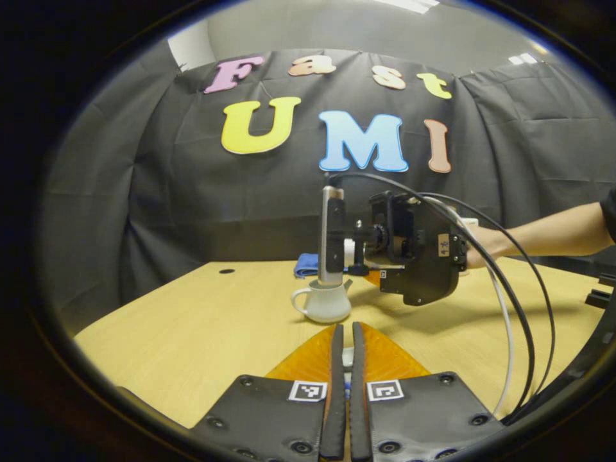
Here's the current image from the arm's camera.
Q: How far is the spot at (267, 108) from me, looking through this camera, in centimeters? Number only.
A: 79.0
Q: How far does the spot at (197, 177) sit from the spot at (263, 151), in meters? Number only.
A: 0.332
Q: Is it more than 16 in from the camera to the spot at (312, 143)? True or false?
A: true
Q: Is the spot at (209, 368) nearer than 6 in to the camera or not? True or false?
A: false
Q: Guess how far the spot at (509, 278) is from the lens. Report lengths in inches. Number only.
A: 13.7
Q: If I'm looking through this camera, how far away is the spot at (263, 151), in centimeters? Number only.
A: 80.1
